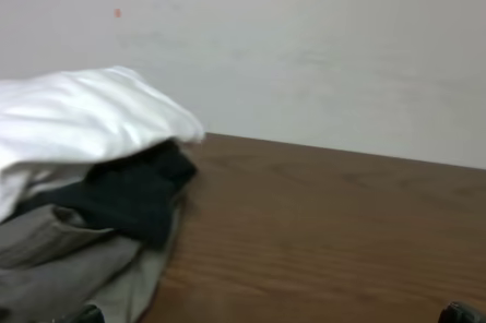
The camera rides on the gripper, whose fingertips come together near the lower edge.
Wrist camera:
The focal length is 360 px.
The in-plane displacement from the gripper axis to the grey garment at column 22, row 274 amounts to 15 cm left and 7 cm down.
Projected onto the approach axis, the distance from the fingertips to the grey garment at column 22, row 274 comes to 10 cm.
